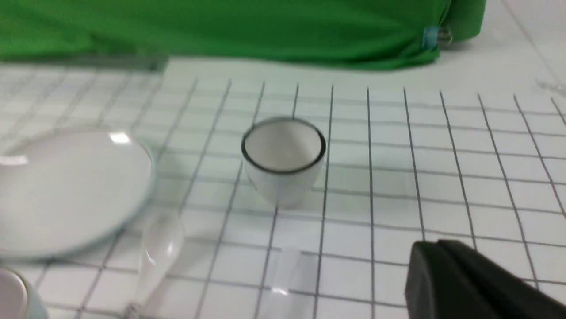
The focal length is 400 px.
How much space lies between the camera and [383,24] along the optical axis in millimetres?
573

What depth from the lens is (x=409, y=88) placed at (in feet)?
1.817

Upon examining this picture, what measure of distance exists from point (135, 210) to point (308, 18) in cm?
36.0

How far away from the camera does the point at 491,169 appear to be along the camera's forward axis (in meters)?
0.451

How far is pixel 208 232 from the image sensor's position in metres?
0.386

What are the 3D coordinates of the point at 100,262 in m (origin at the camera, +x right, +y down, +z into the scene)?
(-0.171, 0.085, 0.361)

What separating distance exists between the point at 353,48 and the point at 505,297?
0.552 meters

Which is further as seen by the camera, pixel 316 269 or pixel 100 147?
pixel 100 147

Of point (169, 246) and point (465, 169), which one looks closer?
point (169, 246)

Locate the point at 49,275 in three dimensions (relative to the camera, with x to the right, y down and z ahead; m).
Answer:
(-0.210, 0.094, 0.350)

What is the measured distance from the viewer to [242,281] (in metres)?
0.352

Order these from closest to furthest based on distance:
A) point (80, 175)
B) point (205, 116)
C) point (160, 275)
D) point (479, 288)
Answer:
point (479, 288), point (160, 275), point (80, 175), point (205, 116)

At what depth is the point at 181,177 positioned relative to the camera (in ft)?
1.424

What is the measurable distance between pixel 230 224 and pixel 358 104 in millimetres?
245

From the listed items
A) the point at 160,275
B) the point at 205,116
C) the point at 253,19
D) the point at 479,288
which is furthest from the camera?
the point at 253,19

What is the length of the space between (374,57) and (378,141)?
181 millimetres

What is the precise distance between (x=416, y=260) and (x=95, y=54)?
633 mm

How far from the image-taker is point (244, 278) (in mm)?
354

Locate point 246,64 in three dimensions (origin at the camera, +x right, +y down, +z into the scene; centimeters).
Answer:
(-6.7, -15.1, 59.6)

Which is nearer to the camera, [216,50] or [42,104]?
[42,104]

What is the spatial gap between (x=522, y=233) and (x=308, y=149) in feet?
0.739

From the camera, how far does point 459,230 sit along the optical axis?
1.295 ft

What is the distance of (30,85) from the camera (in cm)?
55.3
